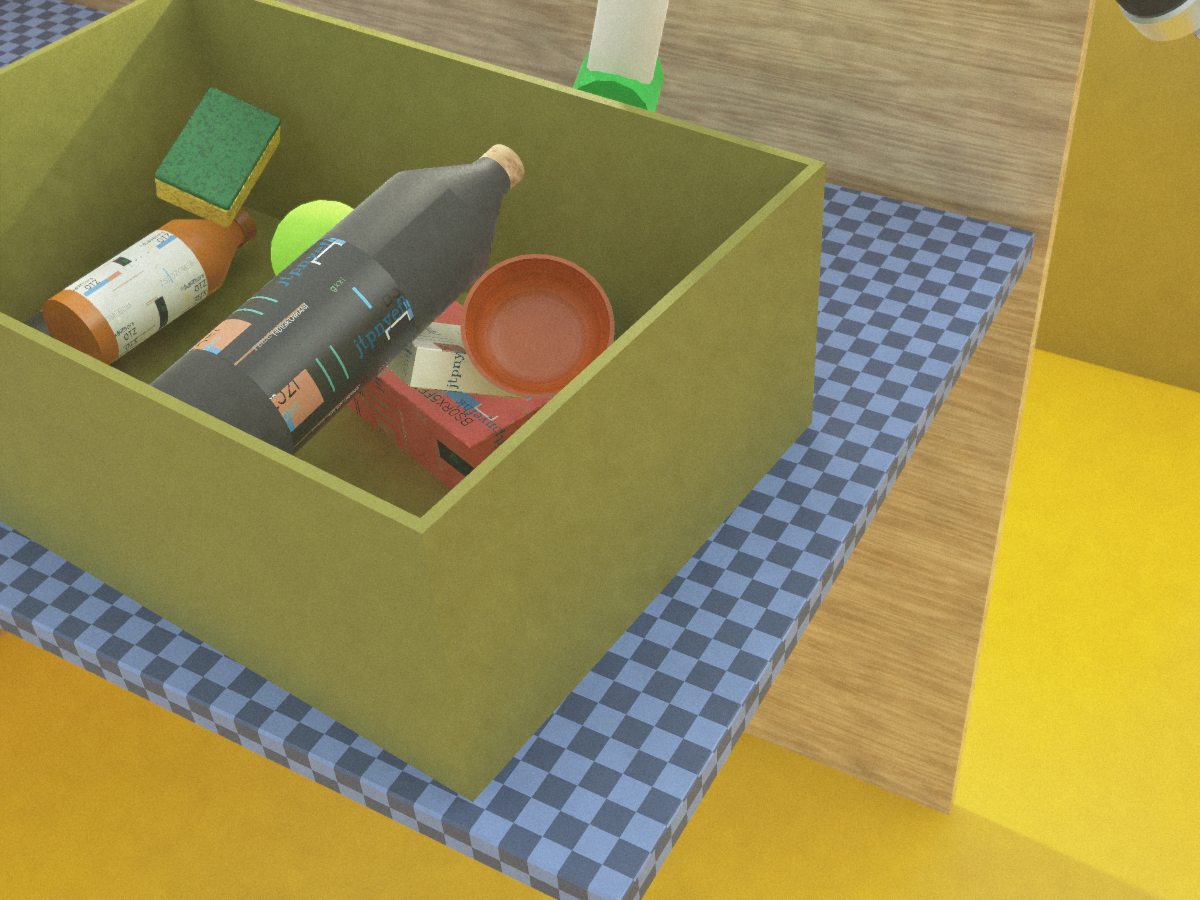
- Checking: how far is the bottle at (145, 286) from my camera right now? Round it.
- 112 cm.
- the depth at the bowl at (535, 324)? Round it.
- 98 cm.
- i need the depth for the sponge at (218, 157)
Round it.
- 117 cm.
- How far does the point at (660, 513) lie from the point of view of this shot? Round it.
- 93 cm.
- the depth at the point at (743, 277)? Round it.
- 91 cm.
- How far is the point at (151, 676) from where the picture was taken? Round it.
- 95 cm.
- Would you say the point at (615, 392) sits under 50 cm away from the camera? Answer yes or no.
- No.
